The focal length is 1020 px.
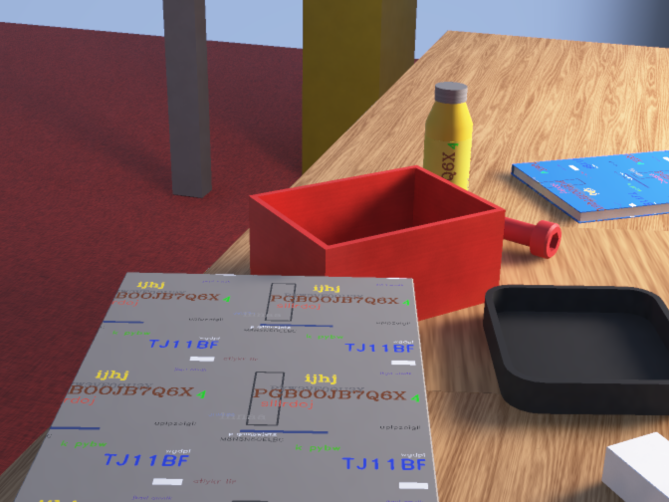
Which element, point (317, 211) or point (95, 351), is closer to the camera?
point (95, 351)

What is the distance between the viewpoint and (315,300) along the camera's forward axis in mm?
651

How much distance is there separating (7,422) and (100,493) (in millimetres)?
1804

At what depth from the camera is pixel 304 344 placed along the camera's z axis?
598 mm

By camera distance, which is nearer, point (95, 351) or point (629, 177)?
point (95, 351)

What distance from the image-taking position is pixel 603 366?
0.688 m

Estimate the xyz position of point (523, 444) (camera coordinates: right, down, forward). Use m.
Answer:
(0.113, 0.116, 0.607)

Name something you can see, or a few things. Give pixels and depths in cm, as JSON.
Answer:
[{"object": "book", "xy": [634, 185], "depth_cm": 99.8}, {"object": "tray", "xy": [590, 351], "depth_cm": 70.7}, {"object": "bottle", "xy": [449, 134], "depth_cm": 92.9}, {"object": "bin", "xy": [377, 206], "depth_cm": 83.7}]

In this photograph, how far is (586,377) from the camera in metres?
0.673

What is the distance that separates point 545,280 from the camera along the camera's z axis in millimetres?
820

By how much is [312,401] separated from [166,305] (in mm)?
145

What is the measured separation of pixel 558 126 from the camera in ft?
4.006

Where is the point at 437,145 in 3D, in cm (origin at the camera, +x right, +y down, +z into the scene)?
(9.5, -9.7, 93.6)

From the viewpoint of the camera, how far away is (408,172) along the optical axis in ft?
2.758

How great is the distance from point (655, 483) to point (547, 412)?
0.112 m

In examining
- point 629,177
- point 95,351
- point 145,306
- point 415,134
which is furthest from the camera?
point 415,134

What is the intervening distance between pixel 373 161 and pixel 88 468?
655 mm

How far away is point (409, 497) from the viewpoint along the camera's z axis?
0.466 metres
